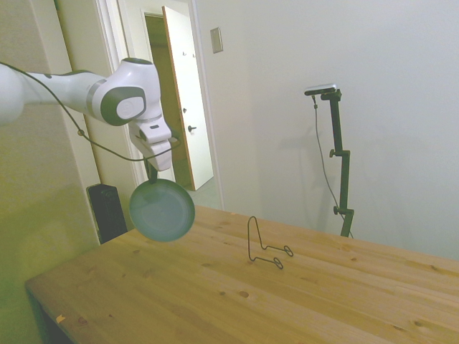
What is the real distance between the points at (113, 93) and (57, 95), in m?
0.128
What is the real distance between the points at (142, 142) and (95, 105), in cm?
18.7
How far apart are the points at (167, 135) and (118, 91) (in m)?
0.153
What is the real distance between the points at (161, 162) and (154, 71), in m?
0.214
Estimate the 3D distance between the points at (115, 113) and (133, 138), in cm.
21.9
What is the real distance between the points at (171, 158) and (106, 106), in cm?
20.0
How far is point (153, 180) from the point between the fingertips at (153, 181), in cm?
1.4
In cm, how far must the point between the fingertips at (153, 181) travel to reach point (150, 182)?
1.6
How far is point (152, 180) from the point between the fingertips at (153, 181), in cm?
1.6
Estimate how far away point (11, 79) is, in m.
0.425
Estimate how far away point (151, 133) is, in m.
0.675
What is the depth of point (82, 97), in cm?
60.1
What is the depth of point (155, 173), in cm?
81.2
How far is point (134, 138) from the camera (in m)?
0.797
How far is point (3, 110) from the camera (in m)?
0.421
